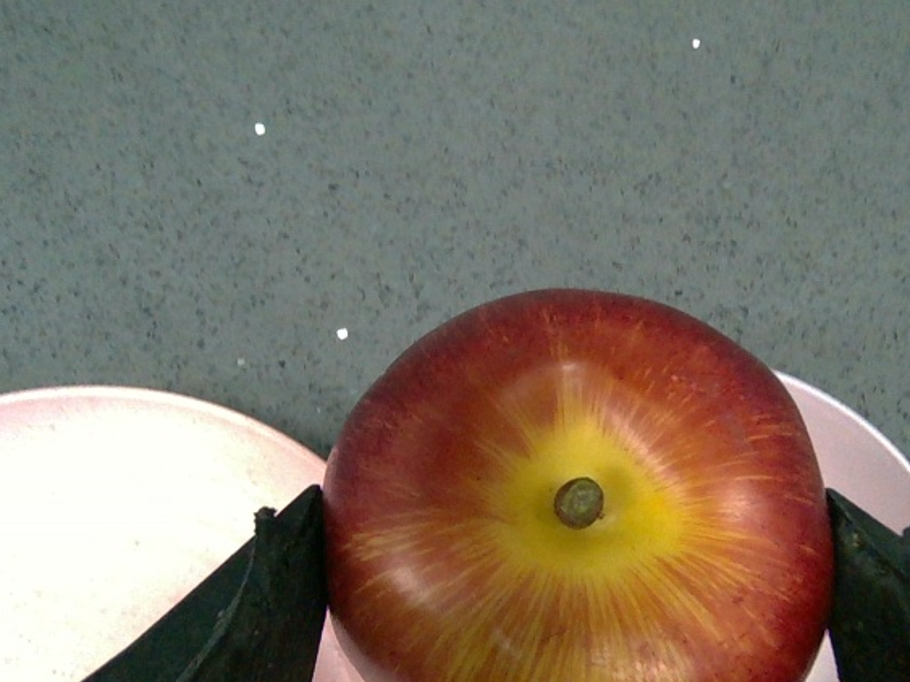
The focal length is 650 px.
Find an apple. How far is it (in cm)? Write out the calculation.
Pixel: (606, 388)
Edge pixels: (327, 532), (829, 532)
Span in the image = 829 − 327 = 502 px
Real span ≈ 6.7 cm
Distance from the camera = focal length × real span / span in the image = 650 × 6.7 / 502 = 8.7 cm
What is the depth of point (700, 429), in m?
0.082
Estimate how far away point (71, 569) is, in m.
0.176
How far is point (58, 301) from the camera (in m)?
0.218
